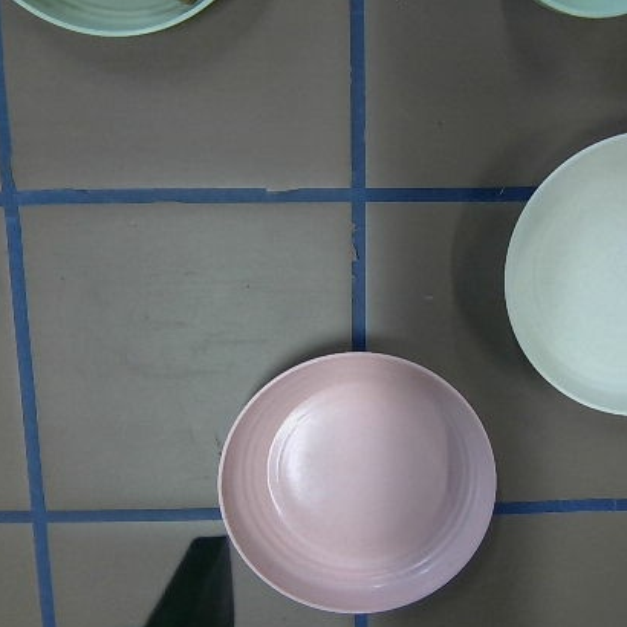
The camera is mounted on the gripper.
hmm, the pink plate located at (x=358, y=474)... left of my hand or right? left
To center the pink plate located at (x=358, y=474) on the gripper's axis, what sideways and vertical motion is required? left 0.037 m and down 0.121 m
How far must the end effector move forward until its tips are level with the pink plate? approx. 0.365 m
